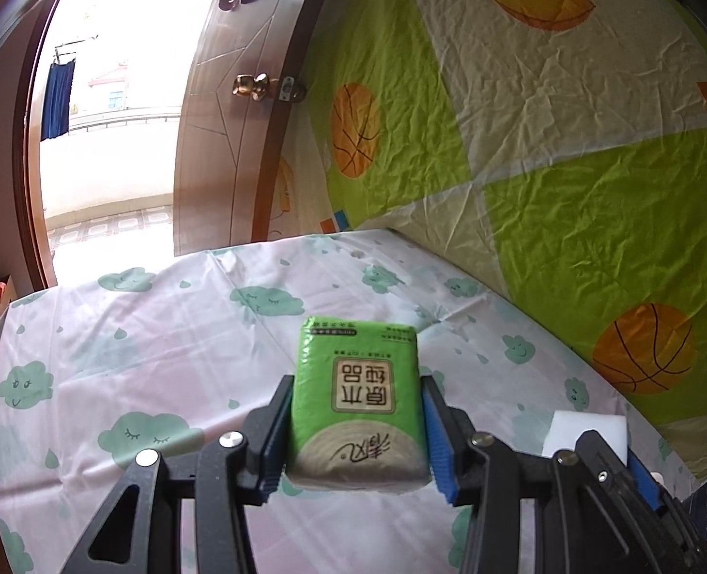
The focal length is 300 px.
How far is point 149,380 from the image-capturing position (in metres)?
0.155

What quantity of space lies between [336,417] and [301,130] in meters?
0.658

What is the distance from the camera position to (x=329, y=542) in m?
0.107

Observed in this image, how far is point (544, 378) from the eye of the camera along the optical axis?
26.9 cm

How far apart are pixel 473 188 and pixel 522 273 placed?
127mm

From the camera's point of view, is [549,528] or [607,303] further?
[607,303]

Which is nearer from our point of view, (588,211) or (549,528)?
(549,528)

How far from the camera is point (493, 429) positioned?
195mm

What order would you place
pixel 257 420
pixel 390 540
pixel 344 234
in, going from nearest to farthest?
pixel 257 420, pixel 390 540, pixel 344 234

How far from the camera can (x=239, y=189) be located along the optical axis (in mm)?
649

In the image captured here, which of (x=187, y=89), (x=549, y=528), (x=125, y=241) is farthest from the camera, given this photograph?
(x=125, y=241)

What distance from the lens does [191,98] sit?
80.3cm

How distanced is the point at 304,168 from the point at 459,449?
65.6cm

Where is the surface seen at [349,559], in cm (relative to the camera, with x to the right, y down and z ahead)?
(-0.3, 13.5, 10.1)

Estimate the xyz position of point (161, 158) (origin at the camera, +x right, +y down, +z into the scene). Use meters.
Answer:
(-1.770, -1.230, 2.147)

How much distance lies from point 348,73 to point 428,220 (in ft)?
1.007

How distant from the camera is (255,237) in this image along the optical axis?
66.4 centimetres

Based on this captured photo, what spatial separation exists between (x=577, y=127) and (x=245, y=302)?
1.325 ft

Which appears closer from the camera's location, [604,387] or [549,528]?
[549,528]

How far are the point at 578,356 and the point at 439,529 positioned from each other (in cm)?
31.8

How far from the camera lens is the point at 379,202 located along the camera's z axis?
1.567 feet

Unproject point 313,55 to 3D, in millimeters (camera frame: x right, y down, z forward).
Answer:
(-84, -486, 476)

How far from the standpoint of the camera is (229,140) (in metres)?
0.638
